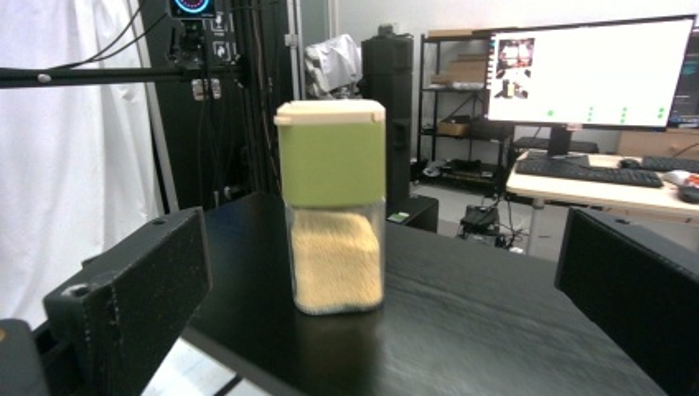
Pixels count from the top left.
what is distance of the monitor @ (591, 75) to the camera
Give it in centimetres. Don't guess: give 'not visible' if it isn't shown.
~124.9 centimeters
